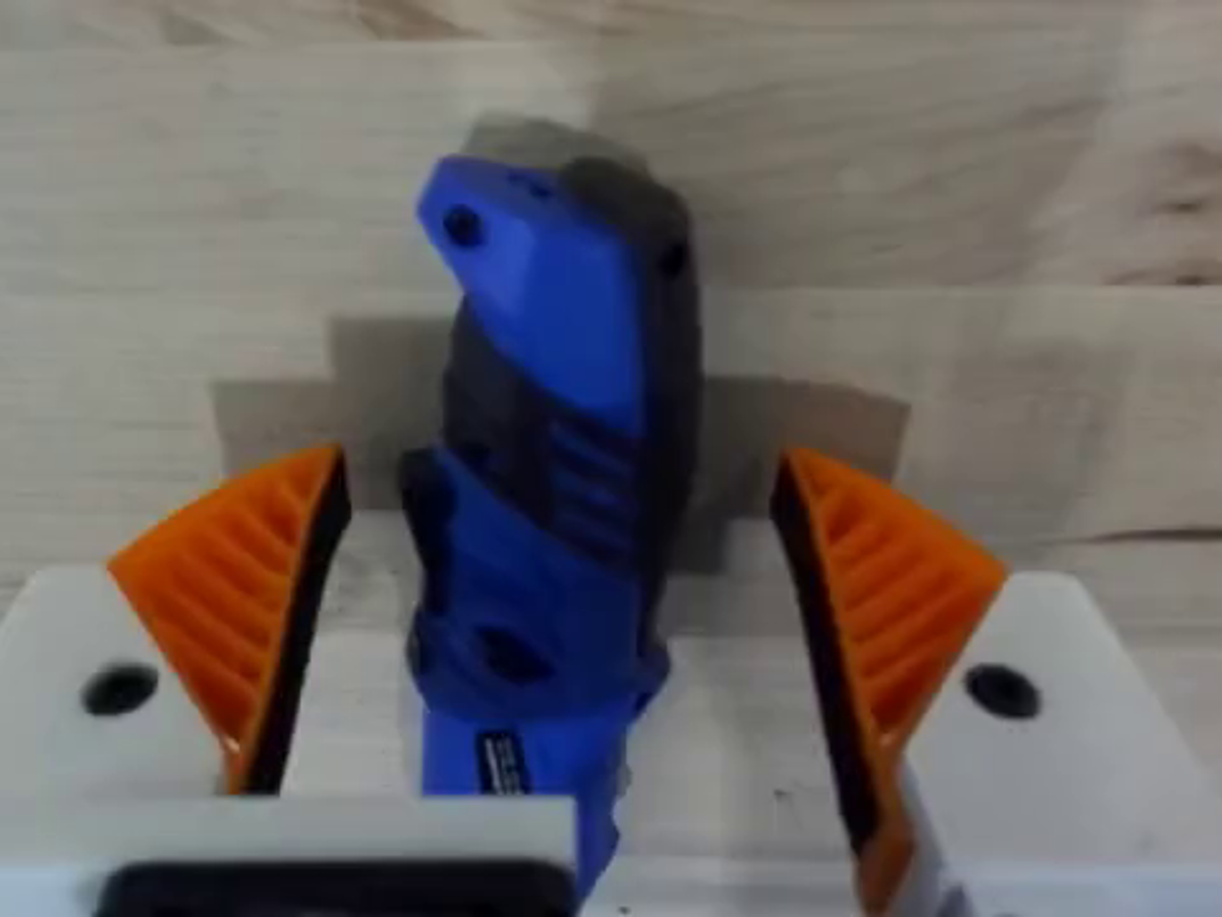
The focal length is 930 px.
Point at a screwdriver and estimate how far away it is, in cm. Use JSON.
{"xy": [551, 485], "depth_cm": 16.9}
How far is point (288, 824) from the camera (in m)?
0.108
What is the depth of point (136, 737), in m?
0.124
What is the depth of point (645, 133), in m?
0.173
